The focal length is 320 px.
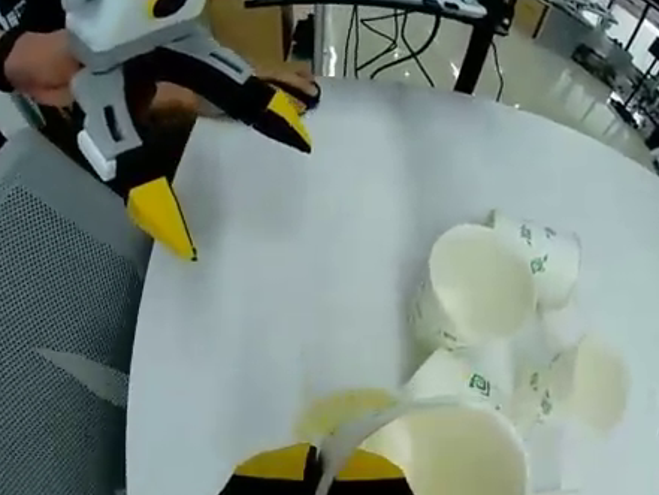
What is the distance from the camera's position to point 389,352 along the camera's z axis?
8.71 inches

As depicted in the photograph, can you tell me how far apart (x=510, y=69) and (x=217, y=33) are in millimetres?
2310

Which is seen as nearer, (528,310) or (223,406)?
(528,310)

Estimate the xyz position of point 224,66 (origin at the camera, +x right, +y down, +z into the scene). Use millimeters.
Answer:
(-67, -123, 175)

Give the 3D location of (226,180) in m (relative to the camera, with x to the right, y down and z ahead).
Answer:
(-0.102, -0.069, 0.295)

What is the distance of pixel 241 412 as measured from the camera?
0.19 m

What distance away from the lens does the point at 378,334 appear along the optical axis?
228 millimetres

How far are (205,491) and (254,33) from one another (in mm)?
1764

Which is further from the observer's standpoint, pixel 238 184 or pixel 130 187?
pixel 238 184

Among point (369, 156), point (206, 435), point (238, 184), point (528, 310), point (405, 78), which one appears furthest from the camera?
point (405, 78)

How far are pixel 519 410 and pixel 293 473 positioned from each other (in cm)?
21.5

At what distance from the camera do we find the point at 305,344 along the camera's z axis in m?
0.22

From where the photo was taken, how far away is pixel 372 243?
10.50 inches

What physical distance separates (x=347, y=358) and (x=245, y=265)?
0.11 m

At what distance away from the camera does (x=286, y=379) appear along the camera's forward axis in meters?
0.21

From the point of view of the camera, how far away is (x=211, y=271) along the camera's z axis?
24.6 centimetres

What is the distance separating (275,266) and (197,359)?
0.317 ft

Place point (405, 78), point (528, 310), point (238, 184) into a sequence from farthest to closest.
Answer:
point (405, 78) > point (238, 184) > point (528, 310)

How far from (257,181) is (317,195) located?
0.06 metres

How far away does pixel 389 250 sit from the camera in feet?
0.87

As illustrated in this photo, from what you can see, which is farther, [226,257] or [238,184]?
[238,184]

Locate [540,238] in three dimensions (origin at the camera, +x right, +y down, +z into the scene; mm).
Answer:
(169, -13, 210)

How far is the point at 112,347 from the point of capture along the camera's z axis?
0.22 m
